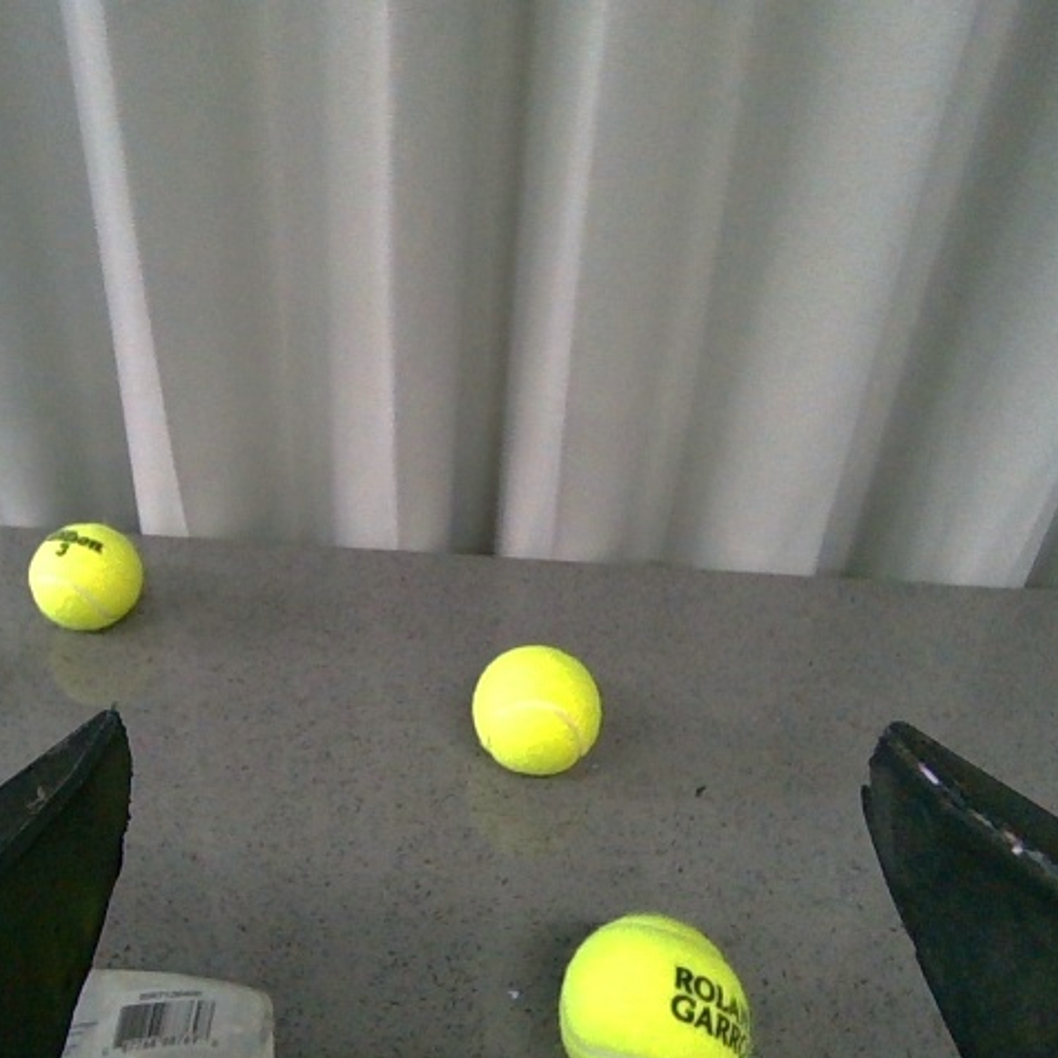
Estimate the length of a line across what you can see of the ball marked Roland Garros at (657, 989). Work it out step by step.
True span ≈ 6.3 cm
Edge pixels: (562, 989), (744, 989)
Span in the image = 744 − 562 = 182 px
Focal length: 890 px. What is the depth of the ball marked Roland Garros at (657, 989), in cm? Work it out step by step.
Depth = focal length × true span / span in the image = 890 × 6.3 / 182 = 30.8 cm
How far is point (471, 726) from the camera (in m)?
0.51
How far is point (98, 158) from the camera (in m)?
0.53
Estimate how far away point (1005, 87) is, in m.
0.51
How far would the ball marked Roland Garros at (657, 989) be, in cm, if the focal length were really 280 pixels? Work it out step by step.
Depth = focal length × true span / span in the image = 280 × 6.3 / 182 = 9.7 cm
